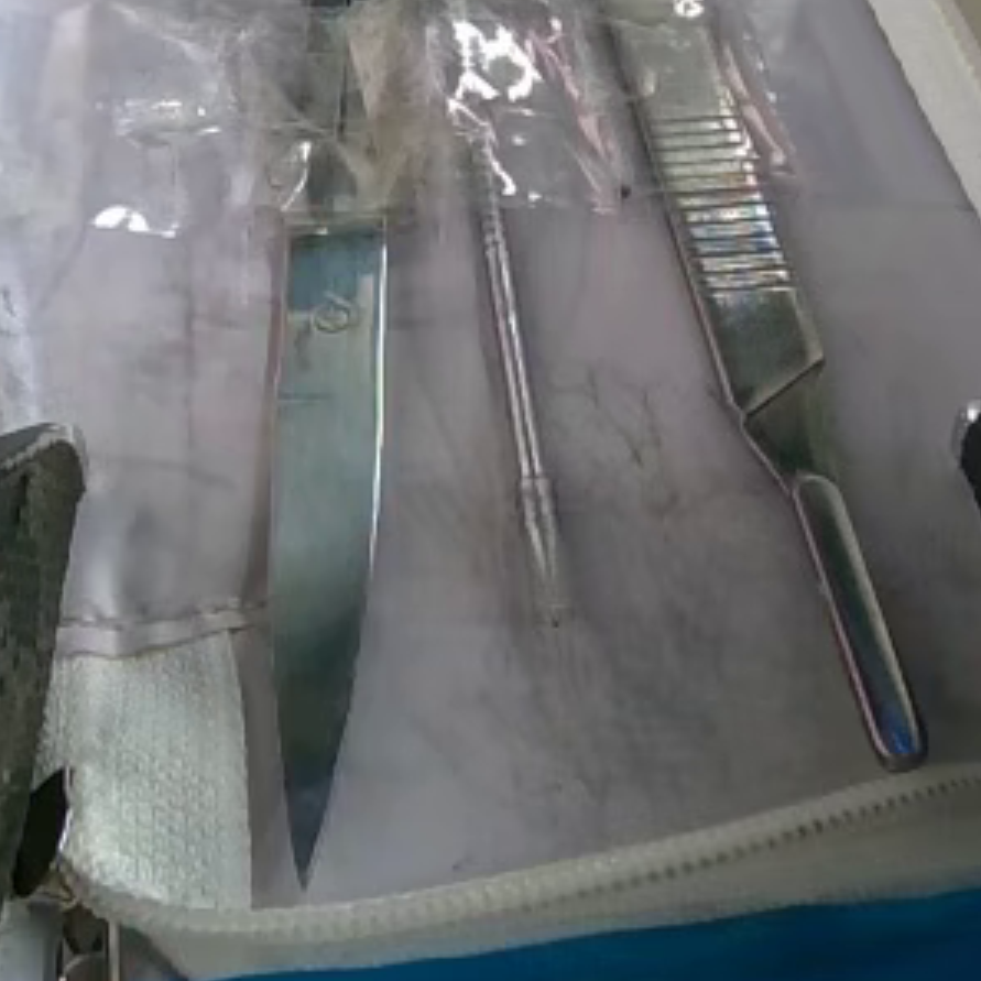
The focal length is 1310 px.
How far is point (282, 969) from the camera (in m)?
0.083
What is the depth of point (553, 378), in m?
0.110
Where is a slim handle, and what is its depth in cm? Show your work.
Position in the image: (843, 576)
Edges: (810, 477), (907, 769)
Size in pixels = √((907 - 810)² + (769 - 477)²) = 308 px
Actual size ≈ 2.3 cm
Depth = focal length × actual size / size in pixels = 1310 × 2.3 / 308 = 9.8 cm
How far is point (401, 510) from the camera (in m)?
0.103
